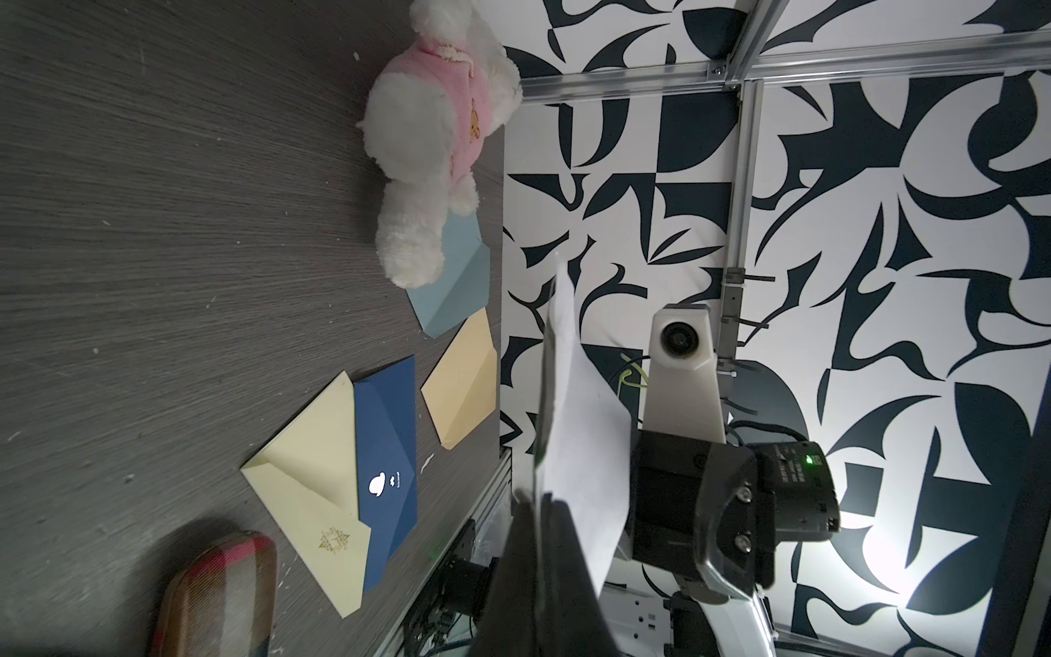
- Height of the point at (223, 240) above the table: 0.0 inches
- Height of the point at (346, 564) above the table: 0.7 inches
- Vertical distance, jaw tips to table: 9.8 inches
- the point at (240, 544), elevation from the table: 1.0 inches
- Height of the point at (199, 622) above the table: 1.2 inches
